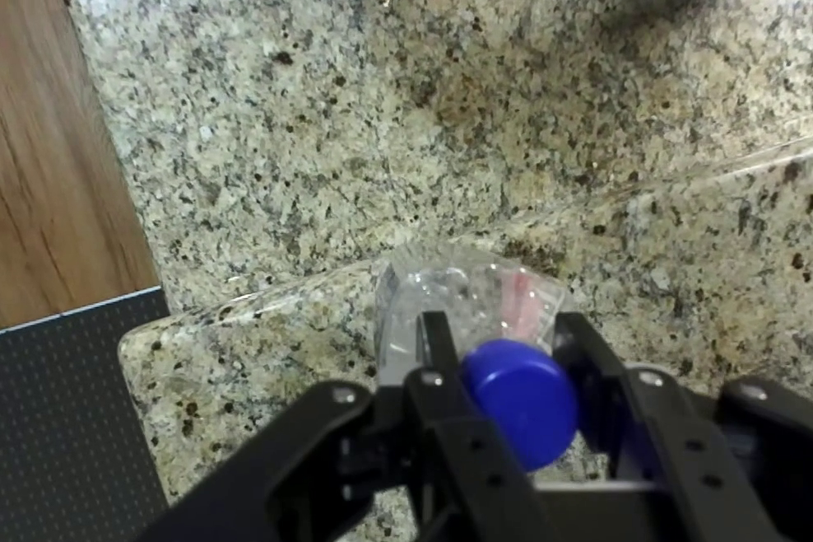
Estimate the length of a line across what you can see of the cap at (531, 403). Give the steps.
Actual size ~ 3.2 cm
Opposite edges: (485, 342), (566, 448)
Size in pixels = sqrt((566 - 485)**2 + (448 - 342)**2) = 133 px
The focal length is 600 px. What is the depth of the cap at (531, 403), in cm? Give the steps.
Depth = focal length * actual size / size in pixels = 600 * 3.2 / 133 = 14.4 cm
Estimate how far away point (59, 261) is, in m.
1.243
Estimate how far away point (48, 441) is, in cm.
128.8
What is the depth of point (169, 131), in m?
0.426
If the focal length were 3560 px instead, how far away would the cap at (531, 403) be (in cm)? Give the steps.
Depth = focal length * actual size / size in pixels = 3560 * 3.2 / 133 = 85.7 cm
